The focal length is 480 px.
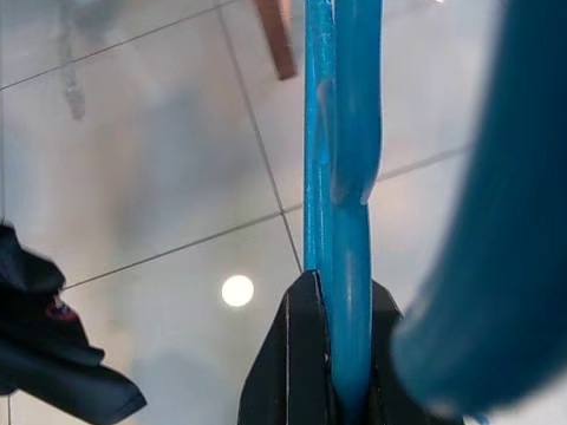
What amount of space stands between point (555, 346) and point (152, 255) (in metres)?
0.90

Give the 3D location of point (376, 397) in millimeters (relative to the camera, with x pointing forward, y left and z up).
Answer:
(68, -13, -27)

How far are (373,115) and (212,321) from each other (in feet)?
2.66

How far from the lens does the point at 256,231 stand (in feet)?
2.92

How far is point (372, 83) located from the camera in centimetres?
7.0

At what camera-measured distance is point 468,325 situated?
84 mm

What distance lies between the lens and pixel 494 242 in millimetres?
85

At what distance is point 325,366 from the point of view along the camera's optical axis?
2.84 inches

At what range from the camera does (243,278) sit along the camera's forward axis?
0.86 meters

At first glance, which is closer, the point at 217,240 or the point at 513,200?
the point at 513,200

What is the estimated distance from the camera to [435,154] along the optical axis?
87.1 cm

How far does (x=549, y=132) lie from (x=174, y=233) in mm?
891

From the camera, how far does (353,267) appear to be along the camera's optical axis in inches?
2.82

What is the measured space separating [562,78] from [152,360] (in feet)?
2.83

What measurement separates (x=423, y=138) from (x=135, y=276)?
610 millimetres

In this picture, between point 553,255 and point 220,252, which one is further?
point 220,252

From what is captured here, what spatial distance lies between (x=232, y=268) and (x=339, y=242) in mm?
812

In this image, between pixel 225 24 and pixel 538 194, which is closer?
pixel 538 194

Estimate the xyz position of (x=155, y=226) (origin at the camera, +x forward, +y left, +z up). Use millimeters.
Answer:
(944, 257, -26)

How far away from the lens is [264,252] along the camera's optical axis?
0.87 meters

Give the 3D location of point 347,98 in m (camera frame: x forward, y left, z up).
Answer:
(0.067, -0.009, 0.016)
